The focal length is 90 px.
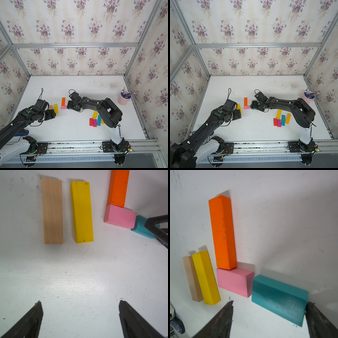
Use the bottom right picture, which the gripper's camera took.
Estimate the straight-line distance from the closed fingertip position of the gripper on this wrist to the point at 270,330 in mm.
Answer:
52

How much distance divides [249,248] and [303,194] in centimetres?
7.5

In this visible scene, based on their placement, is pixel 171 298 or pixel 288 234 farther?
pixel 171 298

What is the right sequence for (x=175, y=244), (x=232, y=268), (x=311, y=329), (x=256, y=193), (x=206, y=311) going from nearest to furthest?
(x=311, y=329)
(x=256, y=193)
(x=232, y=268)
(x=206, y=311)
(x=175, y=244)

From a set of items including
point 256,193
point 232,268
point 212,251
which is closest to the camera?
point 256,193

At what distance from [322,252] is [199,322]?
0.969ft

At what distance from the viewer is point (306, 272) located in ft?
0.276

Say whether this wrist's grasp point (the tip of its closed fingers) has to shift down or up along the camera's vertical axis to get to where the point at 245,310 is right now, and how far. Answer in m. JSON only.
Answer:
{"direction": "down", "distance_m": 0.027}

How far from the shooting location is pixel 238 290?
0.410ft

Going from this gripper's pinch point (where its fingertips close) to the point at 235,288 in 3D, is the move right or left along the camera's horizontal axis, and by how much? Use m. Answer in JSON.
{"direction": "left", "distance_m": 0.041}

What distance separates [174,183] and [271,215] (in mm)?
219

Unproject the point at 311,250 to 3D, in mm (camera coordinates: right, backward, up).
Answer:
(51, -78, 3)

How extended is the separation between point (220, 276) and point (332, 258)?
13.4cm

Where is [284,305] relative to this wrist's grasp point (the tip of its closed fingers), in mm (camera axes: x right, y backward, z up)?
(11, 7, 5)

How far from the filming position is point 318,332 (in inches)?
2.76

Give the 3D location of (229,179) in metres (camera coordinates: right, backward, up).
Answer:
(-0.029, -0.118, 0.083)

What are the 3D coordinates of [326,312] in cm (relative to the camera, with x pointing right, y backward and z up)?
(6.8, -8.0, -5.1)

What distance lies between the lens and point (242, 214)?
4.52 inches

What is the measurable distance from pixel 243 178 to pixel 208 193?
0.066m

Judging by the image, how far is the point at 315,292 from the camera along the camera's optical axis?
0.082m

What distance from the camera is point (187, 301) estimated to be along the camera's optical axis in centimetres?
26.3

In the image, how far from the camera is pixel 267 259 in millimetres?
105

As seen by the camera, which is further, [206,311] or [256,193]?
[206,311]

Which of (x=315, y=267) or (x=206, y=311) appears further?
(x=206, y=311)

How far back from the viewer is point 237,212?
0.119 meters

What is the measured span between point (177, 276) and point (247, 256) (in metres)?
0.258

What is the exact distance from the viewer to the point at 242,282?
117mm
